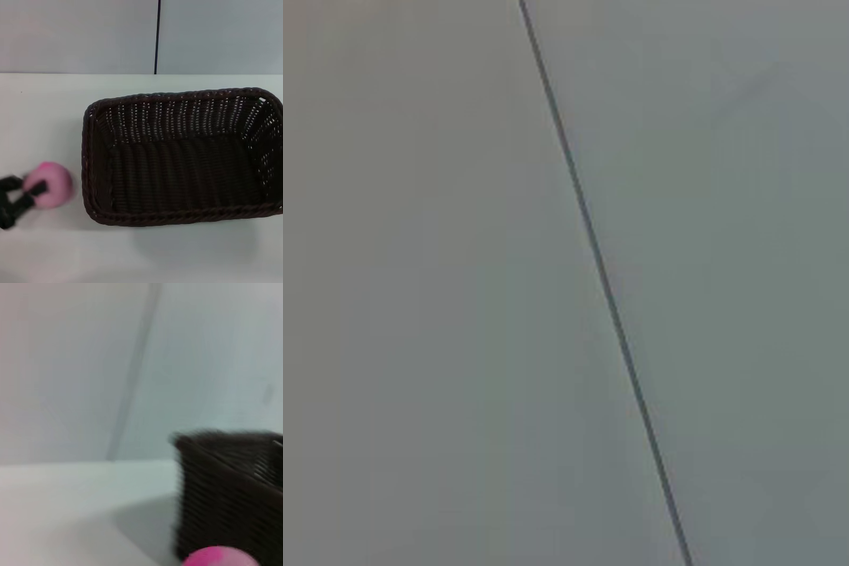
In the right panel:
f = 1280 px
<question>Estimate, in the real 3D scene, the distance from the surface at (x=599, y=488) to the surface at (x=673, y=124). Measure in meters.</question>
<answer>about 0.172 meters</answer>
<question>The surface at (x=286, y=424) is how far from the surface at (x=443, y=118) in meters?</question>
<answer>about 0.216 meters</answer>
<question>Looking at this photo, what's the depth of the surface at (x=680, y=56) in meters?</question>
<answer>about 0.612 meters</answer>
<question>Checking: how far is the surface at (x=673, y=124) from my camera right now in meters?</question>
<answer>about 0.604 meters</answer>
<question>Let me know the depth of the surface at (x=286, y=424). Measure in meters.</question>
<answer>about 0.814 meters</answer>
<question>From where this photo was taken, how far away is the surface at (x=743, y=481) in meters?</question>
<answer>about 0.519 meters</answer>
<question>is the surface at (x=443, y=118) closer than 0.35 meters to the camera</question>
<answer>nope</answer>
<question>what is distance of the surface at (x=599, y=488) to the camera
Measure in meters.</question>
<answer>about 0.583 meters</answer>
